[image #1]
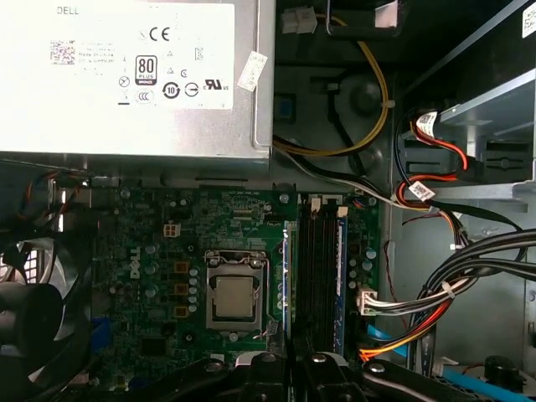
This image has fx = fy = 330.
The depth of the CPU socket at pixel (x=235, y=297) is 27 centimeters.
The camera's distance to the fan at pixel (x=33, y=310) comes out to 17 centimeters.
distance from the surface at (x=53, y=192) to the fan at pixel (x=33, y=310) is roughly 8 centimeters
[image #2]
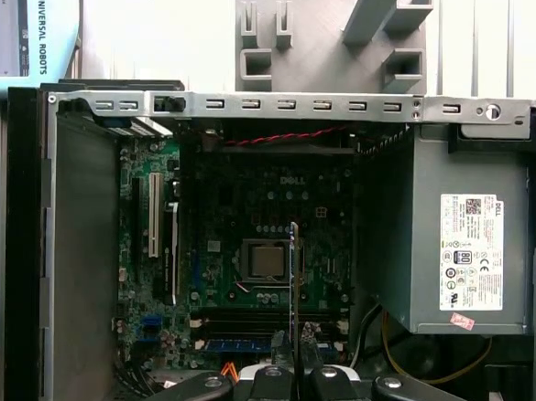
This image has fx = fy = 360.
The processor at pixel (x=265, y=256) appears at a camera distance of 37 centimeters.
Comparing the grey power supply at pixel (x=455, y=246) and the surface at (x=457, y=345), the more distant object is the surface at (x=457, y=345).
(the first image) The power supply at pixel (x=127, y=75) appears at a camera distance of 13 centimeters.
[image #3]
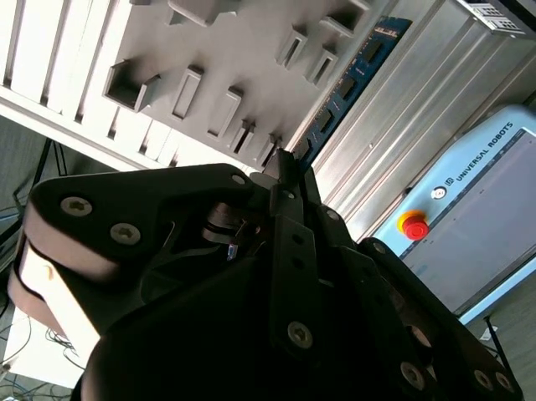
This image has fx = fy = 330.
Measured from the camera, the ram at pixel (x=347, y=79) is 15 centimeters away.
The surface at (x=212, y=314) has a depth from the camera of 7 centimeters.
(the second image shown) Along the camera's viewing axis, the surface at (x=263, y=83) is 36 centimeters out.
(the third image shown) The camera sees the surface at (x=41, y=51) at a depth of 35 centimeters.
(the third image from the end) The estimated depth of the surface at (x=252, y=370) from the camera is 10 centimeters.
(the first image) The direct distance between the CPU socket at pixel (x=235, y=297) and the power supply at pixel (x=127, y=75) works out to 19 centimeters.
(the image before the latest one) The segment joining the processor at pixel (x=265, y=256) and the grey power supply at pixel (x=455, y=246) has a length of 19 centimeters.
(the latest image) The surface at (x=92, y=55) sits 35 centimeters from the camera.
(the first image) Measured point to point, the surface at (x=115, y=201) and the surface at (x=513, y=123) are 29 centimeters apart.
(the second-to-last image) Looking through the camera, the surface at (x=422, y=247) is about 24 centimeters away.
